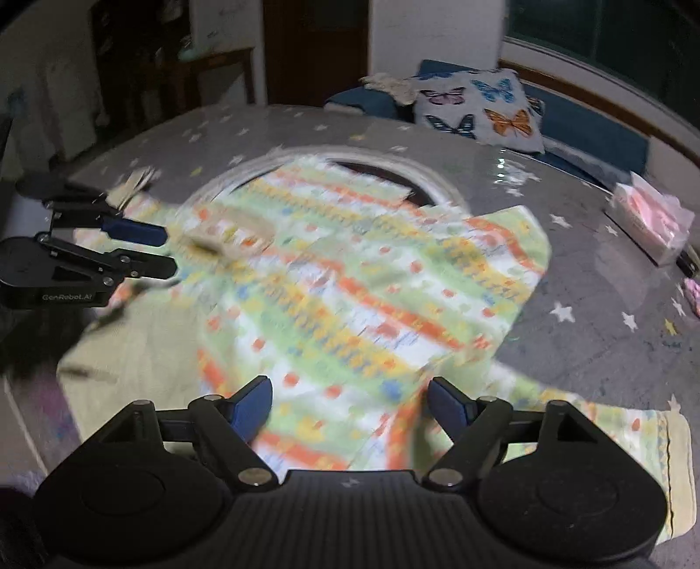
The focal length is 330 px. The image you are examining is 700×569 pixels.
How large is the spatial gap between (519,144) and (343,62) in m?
1.40

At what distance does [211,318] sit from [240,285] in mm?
36

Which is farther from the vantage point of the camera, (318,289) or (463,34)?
(463,34)

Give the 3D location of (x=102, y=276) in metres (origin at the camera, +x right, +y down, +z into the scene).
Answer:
(-0.152, -0.016, 0.157)

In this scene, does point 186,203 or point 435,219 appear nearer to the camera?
point 435,219

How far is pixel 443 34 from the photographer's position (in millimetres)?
1350

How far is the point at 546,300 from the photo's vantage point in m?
0.24

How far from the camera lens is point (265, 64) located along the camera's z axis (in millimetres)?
1941

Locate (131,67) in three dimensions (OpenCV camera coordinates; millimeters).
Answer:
(-2644, -2849, 2473)

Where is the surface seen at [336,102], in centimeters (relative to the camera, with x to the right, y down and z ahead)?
(-5.4, -82.9, 116.5)

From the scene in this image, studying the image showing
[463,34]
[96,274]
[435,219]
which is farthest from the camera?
[463,34]

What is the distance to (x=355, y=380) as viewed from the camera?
0.604 ft

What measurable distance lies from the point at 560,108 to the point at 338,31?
4.993 ft

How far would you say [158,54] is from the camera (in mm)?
1566

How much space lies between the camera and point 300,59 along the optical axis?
1.90 meters

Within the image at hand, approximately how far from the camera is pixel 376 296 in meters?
0.23

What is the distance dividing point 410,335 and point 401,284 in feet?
0.17

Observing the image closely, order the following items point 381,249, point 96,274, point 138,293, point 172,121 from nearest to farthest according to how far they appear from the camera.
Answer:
point 96,274, point 138,293, point 381,249, point 172,121

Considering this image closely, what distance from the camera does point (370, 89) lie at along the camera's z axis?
1267 mm

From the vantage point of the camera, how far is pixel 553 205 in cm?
35.6

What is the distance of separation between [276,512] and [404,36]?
2.19m

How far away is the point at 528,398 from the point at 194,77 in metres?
3.27
